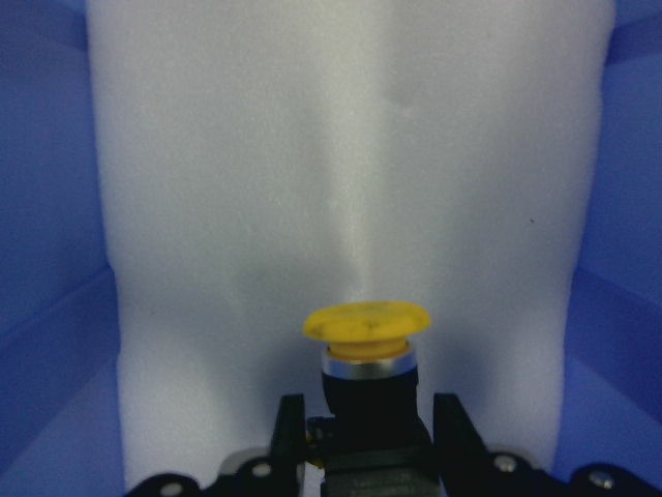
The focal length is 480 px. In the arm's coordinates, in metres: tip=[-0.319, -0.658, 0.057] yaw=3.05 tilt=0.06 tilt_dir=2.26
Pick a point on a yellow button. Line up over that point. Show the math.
Yellow button: at (359, 330)
Where the gripper would land: (368, 421)
Offset right in the image ≈ -0.003 m
Offset up in the image ≈ 0.033 m
Image right, in the arm's axes = (cos(yaw), sin(yaw)) = (cos(3.05), sin(3.05)) = (-0.996, 0.091)
Image up, in the arm's axes = (-sin(yaw), cos(yaw)) = (-0.091, -0.996)
Move = offset right × image right + offset up × image up = -0.003 × (-0.996, 0.091) + 0.033 × (-0.091, -0.996) = (0.000, -0.033) m
Target = tip + move = (-0.319, -0.658) + (0.000, -0.033) = (-0.319, -0.691) m
Length of the move = √(0.000² + (-0.033)²) = 0.033 m
Already lined up (within 0.02 m)? 0.033 ≥ 0.02, so no
